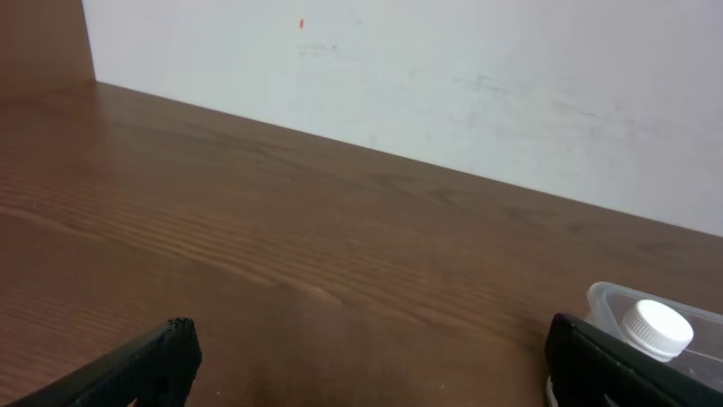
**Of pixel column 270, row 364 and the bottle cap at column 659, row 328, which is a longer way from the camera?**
pixel column 270, row 364

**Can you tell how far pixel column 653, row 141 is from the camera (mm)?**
551

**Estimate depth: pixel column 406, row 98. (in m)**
0.590

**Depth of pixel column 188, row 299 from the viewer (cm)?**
30.0

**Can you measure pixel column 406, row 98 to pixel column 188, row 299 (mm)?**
437

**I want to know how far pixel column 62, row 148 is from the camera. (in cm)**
45.6

